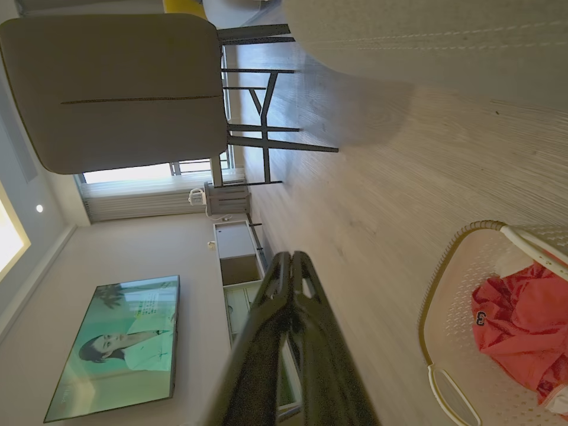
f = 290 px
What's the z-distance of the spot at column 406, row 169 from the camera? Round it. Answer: Its depth is about 0.7 m.
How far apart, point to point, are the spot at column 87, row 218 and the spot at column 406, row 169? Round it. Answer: About 4.0 m apart.
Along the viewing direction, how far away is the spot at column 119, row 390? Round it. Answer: That's 1.9 m.
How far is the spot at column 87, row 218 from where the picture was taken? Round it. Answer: 3.6 m, roughly.
